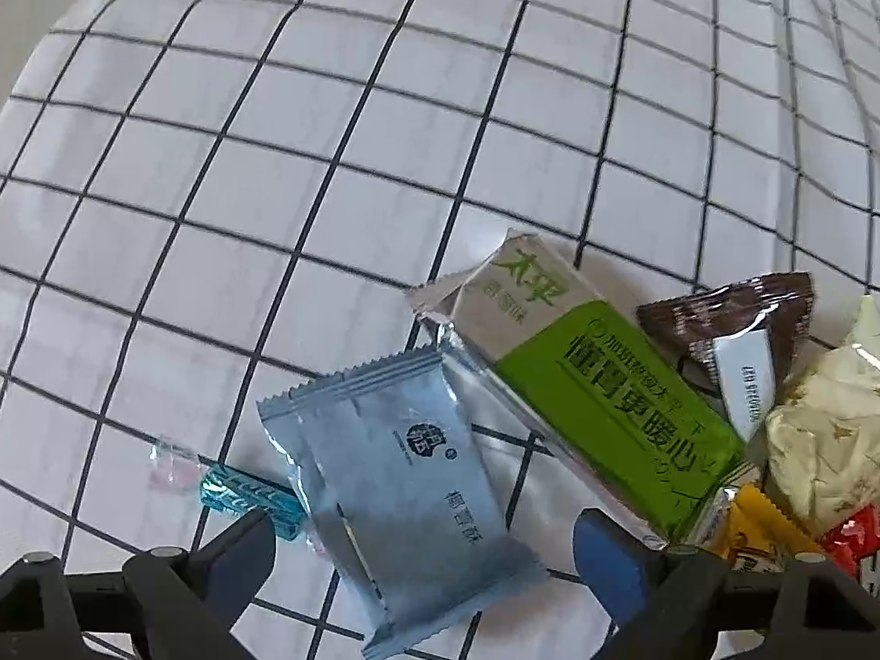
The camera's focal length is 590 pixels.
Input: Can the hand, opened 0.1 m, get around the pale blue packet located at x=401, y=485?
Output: yes
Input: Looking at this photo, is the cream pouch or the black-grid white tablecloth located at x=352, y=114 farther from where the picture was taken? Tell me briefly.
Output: Farther: the black-grid white tablecloth
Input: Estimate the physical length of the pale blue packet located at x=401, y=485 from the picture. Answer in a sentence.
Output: It's about 0.082 m long.
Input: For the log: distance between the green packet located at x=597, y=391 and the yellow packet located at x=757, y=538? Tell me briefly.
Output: Roughly 0.074 m in a straight line.
